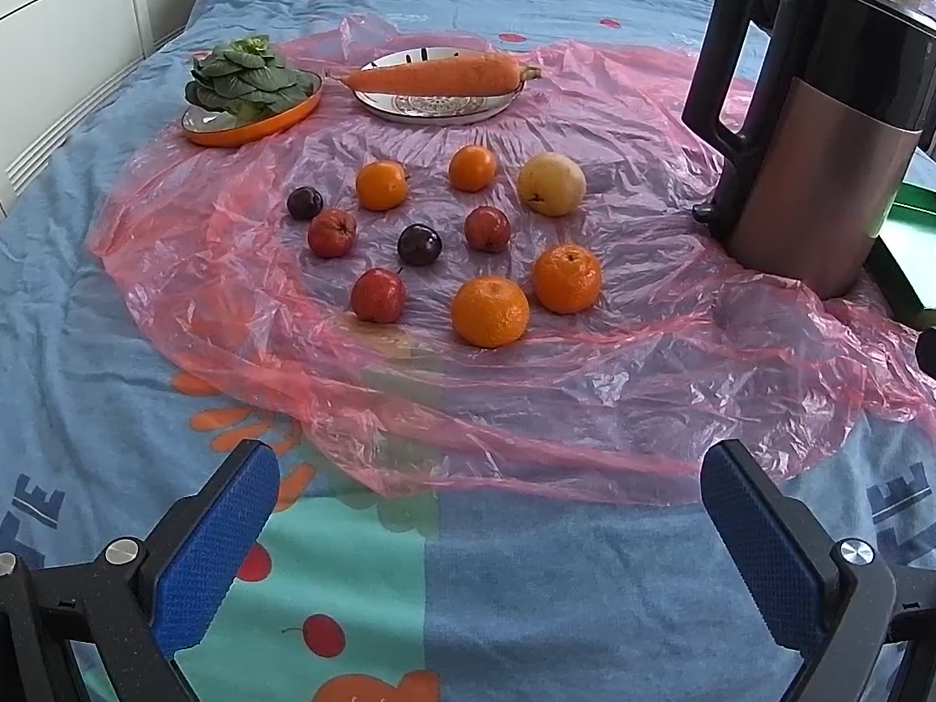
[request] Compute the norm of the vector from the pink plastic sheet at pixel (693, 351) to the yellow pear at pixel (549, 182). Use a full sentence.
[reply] The yellow pear at pixel (549, 182) lies at a distance from the pink plastic sheet at pixel (693, 351) of about 16.3cm.
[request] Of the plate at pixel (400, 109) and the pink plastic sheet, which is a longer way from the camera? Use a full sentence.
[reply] Between the pink plastic sheet and the plate at pixel (400, 109), the one that lies farther from the camera is the plate.
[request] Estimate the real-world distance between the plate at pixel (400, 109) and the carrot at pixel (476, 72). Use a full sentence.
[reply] Measured in 3D, the distance from the plate at pixel (400, 109) to the carrot at pixel (476, 72) is 9.0cm.
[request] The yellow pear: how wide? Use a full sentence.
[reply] The yellow pear is approximately 5.1cm in width.
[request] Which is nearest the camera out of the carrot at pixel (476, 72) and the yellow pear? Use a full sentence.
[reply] Looking at the carrot at pixel (476, 72) and the yellow pear, the camera sits closer to the yellow pear.
